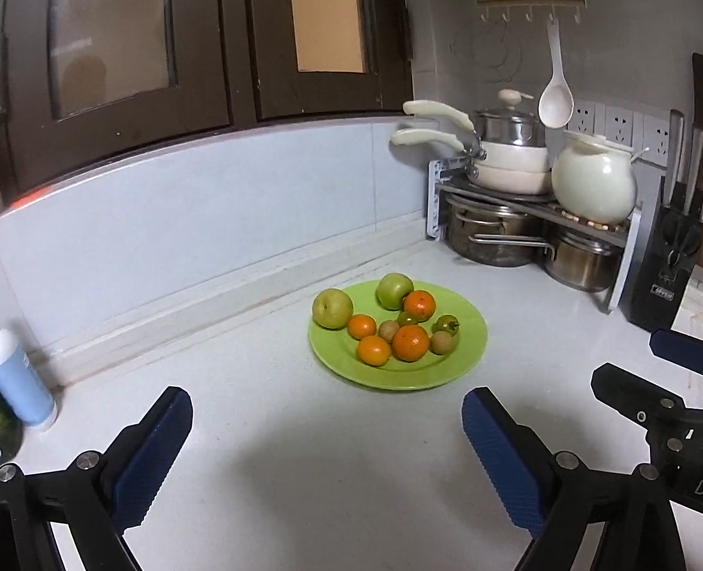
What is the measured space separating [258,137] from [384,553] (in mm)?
489

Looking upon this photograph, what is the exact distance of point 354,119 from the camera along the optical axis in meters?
0.558

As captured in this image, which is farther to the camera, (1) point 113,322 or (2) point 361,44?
(2) point 361,44

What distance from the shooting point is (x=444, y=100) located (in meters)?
0.610

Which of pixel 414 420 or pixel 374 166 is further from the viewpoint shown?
pixel 374 166

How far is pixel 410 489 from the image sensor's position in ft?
0.794

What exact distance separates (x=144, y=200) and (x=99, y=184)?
0.065 m

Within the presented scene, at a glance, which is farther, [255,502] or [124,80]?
[124,80]

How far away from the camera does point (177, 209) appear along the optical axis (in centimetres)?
38.7

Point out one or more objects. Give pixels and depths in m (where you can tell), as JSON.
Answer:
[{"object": "green plate", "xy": [468, 355], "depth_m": 0.361}, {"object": "small rack", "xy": [440, 197], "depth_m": 0.646}, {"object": "white pump bottle", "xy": [10, 367]}, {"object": "white jar", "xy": [594, 186], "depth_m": 0.389}, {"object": "white worktop", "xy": [331, 497], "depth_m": 0.238}, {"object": "black knife block", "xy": [668, 262]}]

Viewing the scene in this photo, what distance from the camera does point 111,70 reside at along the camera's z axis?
0.310 metres

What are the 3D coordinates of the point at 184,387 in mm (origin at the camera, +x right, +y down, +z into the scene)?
(-196, 120, 351)

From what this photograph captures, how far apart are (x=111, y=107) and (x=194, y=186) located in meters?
0.180

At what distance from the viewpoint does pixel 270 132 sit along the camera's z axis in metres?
0.433

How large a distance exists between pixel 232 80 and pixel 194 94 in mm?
62

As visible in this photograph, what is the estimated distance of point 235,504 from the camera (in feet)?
0.745

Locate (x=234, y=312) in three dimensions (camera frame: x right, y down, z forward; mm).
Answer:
(-173, 40, 479)

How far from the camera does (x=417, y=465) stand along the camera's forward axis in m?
0.263
